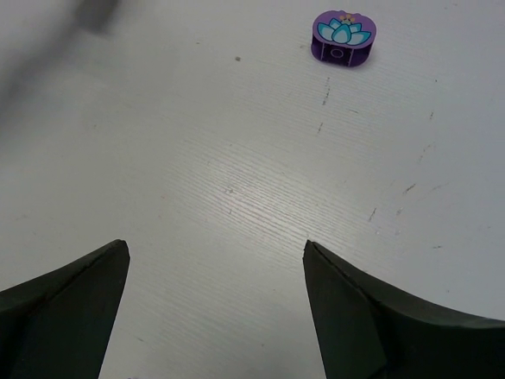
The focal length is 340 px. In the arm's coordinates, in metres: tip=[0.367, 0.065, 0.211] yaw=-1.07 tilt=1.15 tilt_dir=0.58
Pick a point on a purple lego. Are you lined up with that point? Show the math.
Purple lego: pixel (344, 36)
Going straight down, the gripper lands at: (257, 277)
Error right in the image ≈ 0.094 m
Error up in the image ≈ 0.236 m
Image right, in the arm's axes = (cos(yaw), sin(yaw)) = (cos(-1.07), sin(-1.07)) = (0.480, -0.877)
Image up, in the arm's axes = (-sin(yaw), cos(yaw)) = (0.877, 0.480)
Move = error right × image right + error up × image up = 0.094 × (0.480, -0.877) + 0.236 × (0.877, 0.480) = (0.252, 0.031) m
Goal = tip + move = (0.367, 0.065) + (0.252, 0.031) = (0.619, 0.096) m
Distance to move = √(0.252² + 0.031²) = 0.254 m
Lined up (within 0.02 m)? 0.254 ≥ 0.02, so no
